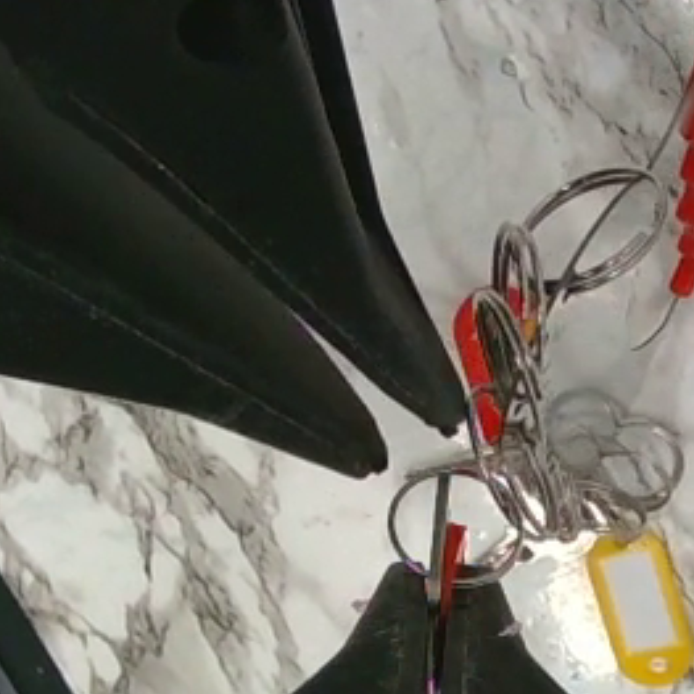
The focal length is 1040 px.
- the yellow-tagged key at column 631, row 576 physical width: 2.2 centimetres
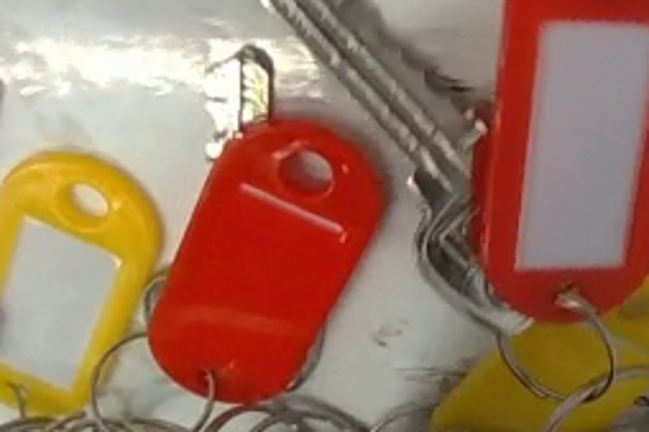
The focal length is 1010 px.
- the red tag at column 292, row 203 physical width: 2.2 centimetres
